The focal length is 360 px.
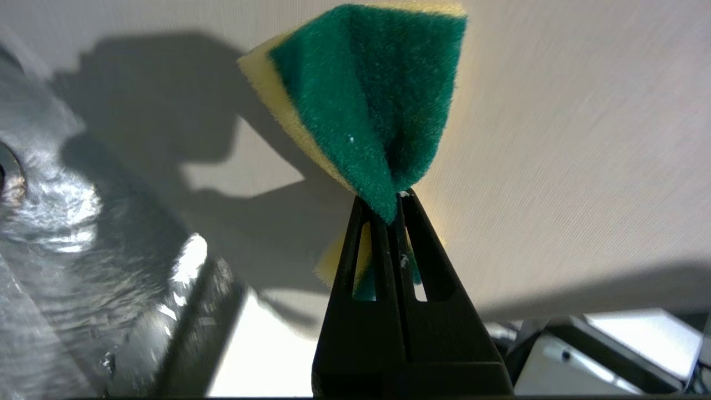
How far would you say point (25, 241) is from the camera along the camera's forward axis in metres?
0.40

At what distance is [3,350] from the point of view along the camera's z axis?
1.304ft

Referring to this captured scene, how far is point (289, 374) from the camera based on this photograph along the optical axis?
287mm

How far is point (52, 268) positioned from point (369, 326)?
0.49 meters

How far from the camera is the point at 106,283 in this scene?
0.43m

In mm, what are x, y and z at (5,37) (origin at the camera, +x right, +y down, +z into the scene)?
(-210, -102, 214)

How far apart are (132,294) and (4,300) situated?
0.407ft

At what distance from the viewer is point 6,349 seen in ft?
1.31

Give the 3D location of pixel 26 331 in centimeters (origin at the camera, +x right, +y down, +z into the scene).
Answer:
(-37.4, 14.1, 40.5)

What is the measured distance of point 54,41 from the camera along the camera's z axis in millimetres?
218

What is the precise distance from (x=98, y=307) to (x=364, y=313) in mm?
479

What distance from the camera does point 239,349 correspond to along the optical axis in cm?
27.2

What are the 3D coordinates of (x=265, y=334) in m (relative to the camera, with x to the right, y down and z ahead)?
(-0.070, 0.099, 0.279)

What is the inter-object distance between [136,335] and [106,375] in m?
0.06

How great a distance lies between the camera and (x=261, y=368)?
0.28 metres

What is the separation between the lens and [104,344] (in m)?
0.43
